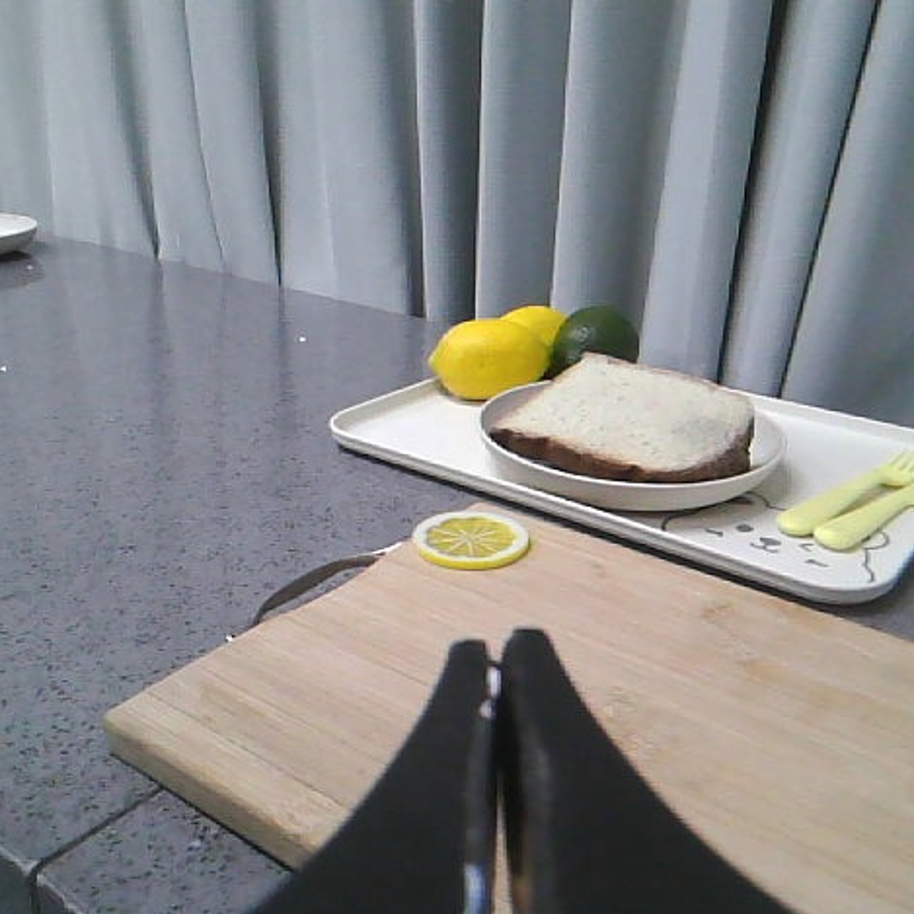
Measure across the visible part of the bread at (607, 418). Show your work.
Real span ~ 14.0 cm
Endpoints: (528, 400), (746, 450)
Span in the image = sqrt((746 - 528)**2 + (450 - 400)**2) = 224 px
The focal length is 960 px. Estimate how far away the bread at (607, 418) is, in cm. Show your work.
Depth = focal length * real span / span in the image = 960 * 14.0 / 224 = 60.0 cm
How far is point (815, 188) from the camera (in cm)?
73.7
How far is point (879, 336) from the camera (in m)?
0.770
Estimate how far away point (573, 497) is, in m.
0.551
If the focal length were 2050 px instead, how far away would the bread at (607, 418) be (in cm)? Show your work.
Depth = focal length * real span / span in the image = 2050 * 14.0 / 224 = 128.1 cm
